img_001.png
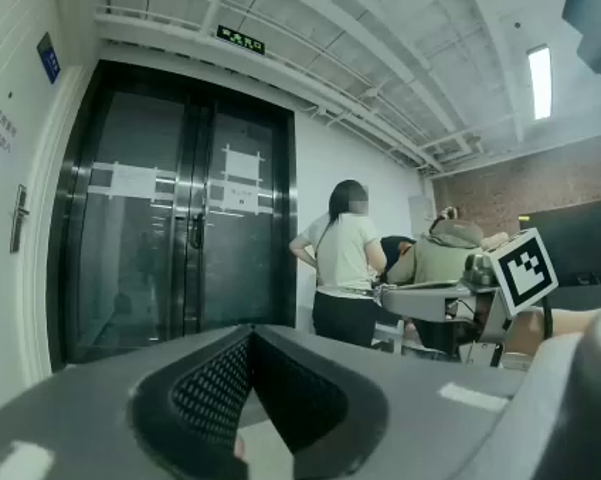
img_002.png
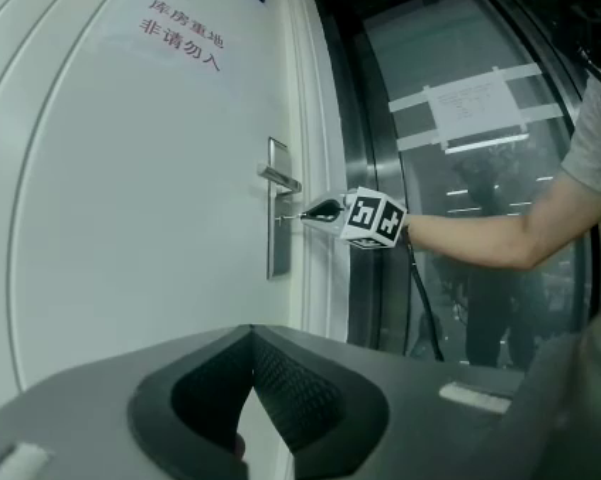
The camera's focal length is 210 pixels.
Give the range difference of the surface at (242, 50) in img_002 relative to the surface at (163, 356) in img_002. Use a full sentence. The depth of the surface at (242, 50) in img_002 exceeds that of the surface at (163, 356) in img_002 by 1.1 feet.
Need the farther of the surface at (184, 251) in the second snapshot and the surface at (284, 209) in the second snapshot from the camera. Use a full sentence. Between the surface at (184, 251) in the second snapshot and the surface at (284, 209) in the second snapshot, the one lying at greater depth is the surface at (284, 209) in the second snapshot.
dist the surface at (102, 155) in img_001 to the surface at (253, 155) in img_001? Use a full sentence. A string stretched from the surface at (102, 155) in img_001 to the surface at (253, 155) in img_001 would measure 3.9 feet.
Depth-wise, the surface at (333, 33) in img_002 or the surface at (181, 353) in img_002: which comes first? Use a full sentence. Depth-wise, of the surface at (333, 33) in img_002 and the surface at (181, 353) in img_002, the nearer is the surface at (181, 353) in img_002.
